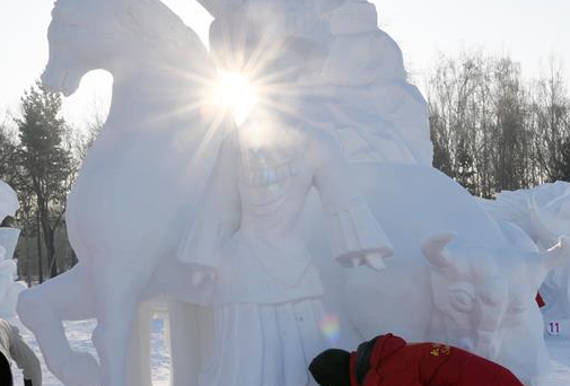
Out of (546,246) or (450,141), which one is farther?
(450,141)

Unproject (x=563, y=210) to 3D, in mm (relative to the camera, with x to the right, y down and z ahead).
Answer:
(4584, 298, 11961)

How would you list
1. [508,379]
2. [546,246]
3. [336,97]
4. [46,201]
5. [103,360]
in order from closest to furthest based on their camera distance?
[508,379], [103,360], [336,97], [546,246], [46,201]

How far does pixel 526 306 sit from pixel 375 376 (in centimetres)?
70

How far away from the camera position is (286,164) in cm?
266

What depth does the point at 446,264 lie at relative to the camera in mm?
2552

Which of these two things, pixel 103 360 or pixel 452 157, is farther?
pixel 452 157

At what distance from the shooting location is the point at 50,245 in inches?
914

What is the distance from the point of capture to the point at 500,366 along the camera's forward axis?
2.39 m

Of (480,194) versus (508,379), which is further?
(480,194)

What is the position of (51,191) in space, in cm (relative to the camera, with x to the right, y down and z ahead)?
(-836, -6, 2512)

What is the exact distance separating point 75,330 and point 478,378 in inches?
393

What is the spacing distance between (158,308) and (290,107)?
1565 mm

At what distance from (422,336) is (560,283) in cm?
998

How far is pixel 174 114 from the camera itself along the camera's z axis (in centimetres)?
303

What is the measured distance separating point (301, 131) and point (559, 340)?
8.32 metres

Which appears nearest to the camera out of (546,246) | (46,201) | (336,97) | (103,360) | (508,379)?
(508,379)

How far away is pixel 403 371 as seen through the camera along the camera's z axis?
7.39ft

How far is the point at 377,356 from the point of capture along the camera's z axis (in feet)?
7.64

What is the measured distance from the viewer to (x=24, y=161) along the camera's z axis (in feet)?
80.4

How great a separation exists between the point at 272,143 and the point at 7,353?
185 cm

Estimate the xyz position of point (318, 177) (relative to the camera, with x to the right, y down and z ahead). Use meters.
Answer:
(0.13, -0.06, 2.72)

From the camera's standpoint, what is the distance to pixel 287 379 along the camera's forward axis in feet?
8.48
